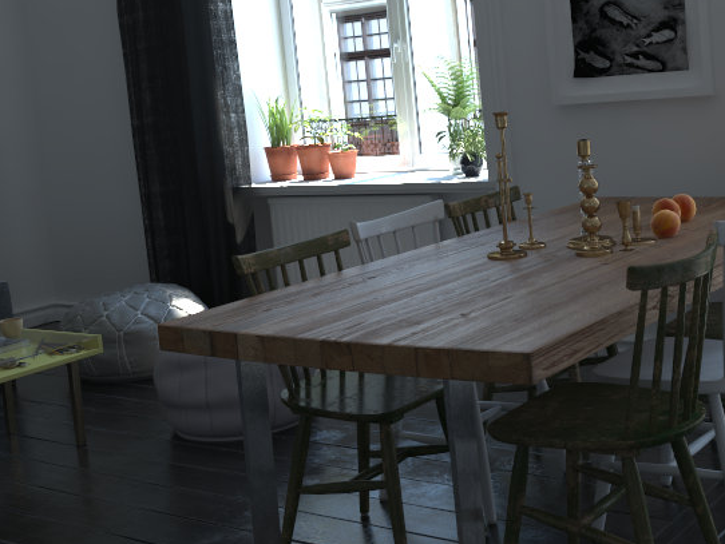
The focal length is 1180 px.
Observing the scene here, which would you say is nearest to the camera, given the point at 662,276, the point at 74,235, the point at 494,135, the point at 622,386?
the point at 662,276

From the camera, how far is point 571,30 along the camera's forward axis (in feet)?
15.2

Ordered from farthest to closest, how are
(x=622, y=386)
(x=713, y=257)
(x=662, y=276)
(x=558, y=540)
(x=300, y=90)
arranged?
(x=300, y=90)
(x=558, y=540)
(x=622, y=386)
(x=713, y=257)
(x=662, y=276)

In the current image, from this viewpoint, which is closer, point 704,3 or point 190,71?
point 704,3

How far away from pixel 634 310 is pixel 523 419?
1.27 ft

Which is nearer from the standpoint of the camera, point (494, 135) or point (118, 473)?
point (118, 473)

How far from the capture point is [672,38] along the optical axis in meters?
4.38

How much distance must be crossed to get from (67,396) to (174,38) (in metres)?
1.85

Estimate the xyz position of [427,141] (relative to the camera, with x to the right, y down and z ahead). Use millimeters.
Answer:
(321, -649, 5791)

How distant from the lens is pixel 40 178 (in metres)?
6.97

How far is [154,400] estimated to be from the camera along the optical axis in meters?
5.01

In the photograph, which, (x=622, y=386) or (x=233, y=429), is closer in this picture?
(x=622, y=386)

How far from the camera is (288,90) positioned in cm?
630

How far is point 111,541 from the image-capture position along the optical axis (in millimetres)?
3488

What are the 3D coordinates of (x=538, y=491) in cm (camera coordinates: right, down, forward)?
(52, 64, 349)

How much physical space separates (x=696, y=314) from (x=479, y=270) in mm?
752

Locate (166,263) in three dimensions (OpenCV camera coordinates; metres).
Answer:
(-1.01, -0.05, 6.18)

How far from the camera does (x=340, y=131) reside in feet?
20.1

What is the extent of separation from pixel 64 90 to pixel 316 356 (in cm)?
464

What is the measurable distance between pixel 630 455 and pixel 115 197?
458cm

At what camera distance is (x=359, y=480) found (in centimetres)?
308

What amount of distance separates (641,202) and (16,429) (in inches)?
101

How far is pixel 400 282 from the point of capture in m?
3.06
